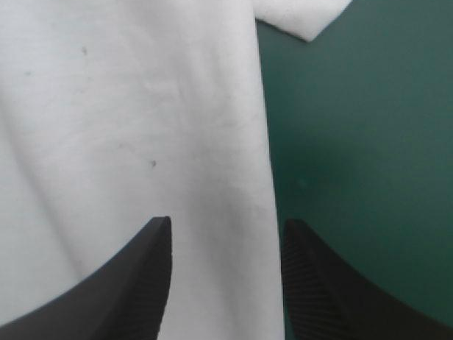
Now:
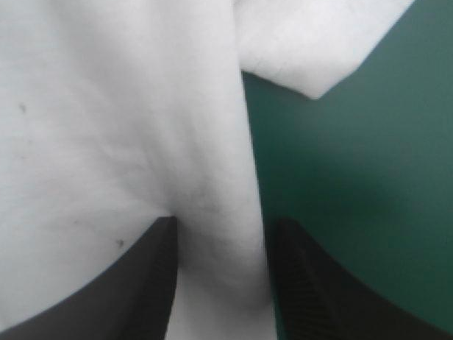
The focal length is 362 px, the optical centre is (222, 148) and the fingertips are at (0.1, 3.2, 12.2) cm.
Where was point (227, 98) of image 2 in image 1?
[244, 31]
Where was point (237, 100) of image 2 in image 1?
[251, 34]
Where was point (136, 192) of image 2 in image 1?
[168, 120]
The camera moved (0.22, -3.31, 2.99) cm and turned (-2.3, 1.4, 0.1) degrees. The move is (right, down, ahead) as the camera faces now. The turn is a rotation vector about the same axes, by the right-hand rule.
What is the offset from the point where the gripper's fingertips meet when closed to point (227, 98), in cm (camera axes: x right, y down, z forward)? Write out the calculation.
In image 1: (244, 31)
Lens distortion: small
With the camera's turn undone = (244, 31) rotated by (2.3, -1.4, -0.1) degrees = (235, 15)
Parallax in y = 15 - 98 = -83 px
Pixels from centre = 15 - 148 = -133 px
Depth = (focal length * move down - pixels from centre * move ahead) / parallax = (362 * (-3.31) - (-133) * 2.99) / (-83) = (-1198.22 - (-397.67)) / (-83) = -800.55 / (-83) = 9.6 cm
Right of the camera = (x - centre x) * depth / focal length = (227 - 222) * 9.6 / 362 = 0.1 cm
Down from the camera = (y - centre y) * depth / focal length = (98 - 148) * 9.6 / 362 = -1.3 cm
From the fingertips = (right, down, depth) - fingertips = (0.1, -1.3, 9.6) - (0.1, 3.2, 12.2) = (0.0, -4.5, -2.6) cm
Between the fingers? no
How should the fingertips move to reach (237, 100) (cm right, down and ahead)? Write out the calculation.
In image 1: (251, 34)
Lens distortion: small
With the camera's turn undone = (251, 34) rotated by (2.3, -1.4, -0.1) degrees = (242, 18)
Parallax in y = 18 - 100 = -82 px
Pixels from centre = 18 - 148 = -130 px
Depth = (focal length * move down - pixels from centre * move ahead) / parallax = (362 * (-3.31) - (-130) * 2.99) / (-82) = (-1198.22 - (-388.7)) / (-82) = -809.52 / (-82) = 9.9 cm
Right of the camera = (x - centre x) * depth / focal length = (237 - 222) * 9.9 / 362 = 0.4 cm
Down from the camera = (y - centre y) * depth / focal length = (100 - 148) * 9.9 / 362 = -1.3 cm
From the fingertips = (right, down, depth) - fingertips = (0.4, -1.3, 9.9) - (0.1, 3.2, 12.2) = (0.3, -4.5, -2.3) cm
Between the fingers? no
